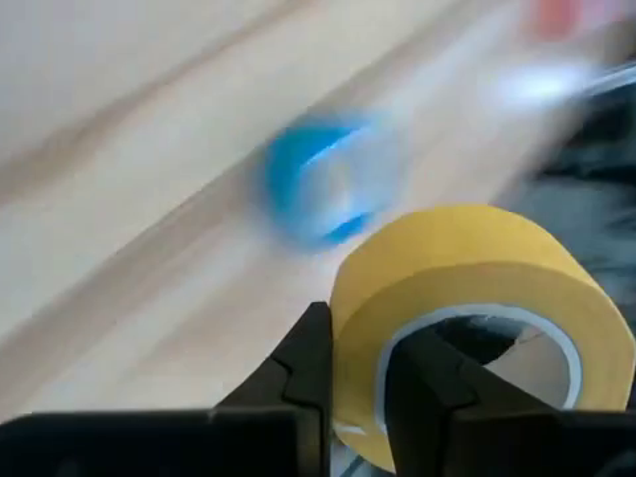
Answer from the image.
Question: how far away is the spot at pixel x=86, y=80 from the camera in this shot
Answer: 137 mm.

Question: How far does the camera sit from the spot at pixel x=213, y=172?
Answer: 176 mm.

Question: What's the z-distance of the spot at pixel x=16, y=225 from the camera?
Answer: 134 mm.

Question: Find out if the spot at pixel x=145, y=81 is farther than 200 mm from the camera
Write 1 for yes and 0 for no.
Answer: 0

Question: Estimate how far from the lens the spot at pixel x=278, y=366 is.
Answer: 72 mm.

